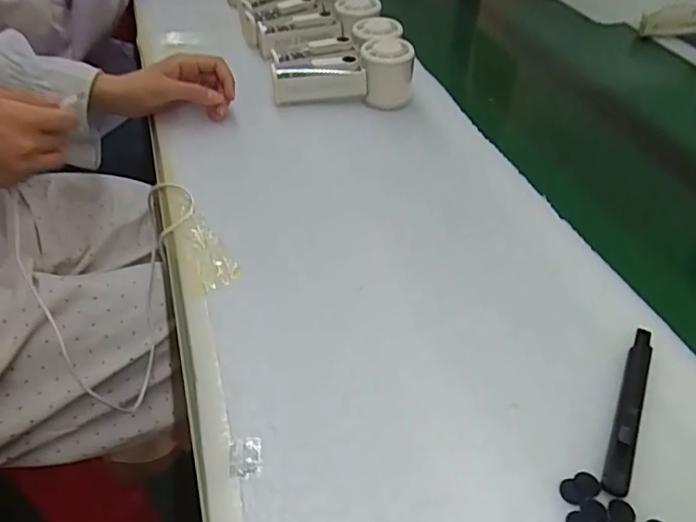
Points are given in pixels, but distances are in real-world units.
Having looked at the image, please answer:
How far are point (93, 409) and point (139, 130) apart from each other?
497mm

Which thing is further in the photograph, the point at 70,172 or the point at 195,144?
the point at 70,172

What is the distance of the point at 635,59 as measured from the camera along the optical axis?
938mm

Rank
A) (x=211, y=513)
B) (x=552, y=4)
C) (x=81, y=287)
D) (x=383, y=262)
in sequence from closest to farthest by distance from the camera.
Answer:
(x=211, y=513) < (x=81, y=287) < (x=383, y=262) < (x=552, y=4)

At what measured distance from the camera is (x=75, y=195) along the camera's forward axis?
0.655 meters

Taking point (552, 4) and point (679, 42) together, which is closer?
point (679, 42)

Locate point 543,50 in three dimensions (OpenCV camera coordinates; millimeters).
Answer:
(375, -402, 1070)

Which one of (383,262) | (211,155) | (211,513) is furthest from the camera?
(383,262)

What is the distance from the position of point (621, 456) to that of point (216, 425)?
239 mm

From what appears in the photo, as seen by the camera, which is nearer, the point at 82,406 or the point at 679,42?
the point at 82,406

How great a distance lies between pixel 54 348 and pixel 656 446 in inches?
19.58

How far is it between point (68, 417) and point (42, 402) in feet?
0.116

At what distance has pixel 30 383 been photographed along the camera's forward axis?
1.707ft

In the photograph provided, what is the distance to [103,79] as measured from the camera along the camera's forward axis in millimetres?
552

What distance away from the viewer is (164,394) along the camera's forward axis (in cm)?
61.0

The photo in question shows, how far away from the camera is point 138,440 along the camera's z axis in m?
0.607

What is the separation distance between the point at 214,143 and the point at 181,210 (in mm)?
158

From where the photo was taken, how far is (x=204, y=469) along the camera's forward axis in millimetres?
311

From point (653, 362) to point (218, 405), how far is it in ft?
0.951

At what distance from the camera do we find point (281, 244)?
70.4 centimetres

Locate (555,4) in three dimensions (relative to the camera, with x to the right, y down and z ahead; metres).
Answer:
(0.388, -0.479, 1.047)

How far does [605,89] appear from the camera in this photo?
1.000m

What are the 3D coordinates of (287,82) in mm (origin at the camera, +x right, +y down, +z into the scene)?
(-63, -189, 599)
